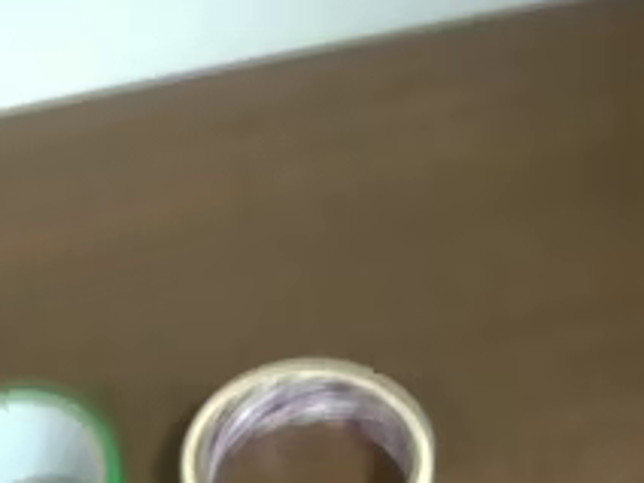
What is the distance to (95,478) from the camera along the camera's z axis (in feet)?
1.160

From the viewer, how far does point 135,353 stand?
43.6 cm

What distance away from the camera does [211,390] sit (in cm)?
41.7

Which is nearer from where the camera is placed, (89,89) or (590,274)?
(590,274)

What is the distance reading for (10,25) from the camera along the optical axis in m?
0.579

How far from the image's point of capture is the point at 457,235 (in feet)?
1.600

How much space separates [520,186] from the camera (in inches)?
20.27

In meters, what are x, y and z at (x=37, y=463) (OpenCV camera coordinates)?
(-0.111, 0.087, 0.370)

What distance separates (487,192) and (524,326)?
96mm

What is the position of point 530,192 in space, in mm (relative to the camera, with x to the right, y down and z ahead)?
(100, -23, 512)

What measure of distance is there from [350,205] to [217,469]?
0.581 ft

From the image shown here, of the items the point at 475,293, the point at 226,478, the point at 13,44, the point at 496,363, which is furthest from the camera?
the point at 13,44

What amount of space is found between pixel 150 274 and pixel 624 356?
21.5cm

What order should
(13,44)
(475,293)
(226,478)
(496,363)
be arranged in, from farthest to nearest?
(13,44) → (475,293) → (496,363) → (226,478)

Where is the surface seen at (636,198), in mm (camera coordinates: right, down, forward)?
(148, -19, 503)

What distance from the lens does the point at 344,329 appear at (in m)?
0.442

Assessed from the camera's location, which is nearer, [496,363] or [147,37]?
[496,363]

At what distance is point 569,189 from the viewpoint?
51.0cm

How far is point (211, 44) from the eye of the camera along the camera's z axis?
0.622m

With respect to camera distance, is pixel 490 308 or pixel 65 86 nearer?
pixel 490 308

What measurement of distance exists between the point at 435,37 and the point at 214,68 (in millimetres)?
138

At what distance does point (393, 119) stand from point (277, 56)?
0.105 metres

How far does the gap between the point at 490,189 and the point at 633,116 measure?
0.320 ft
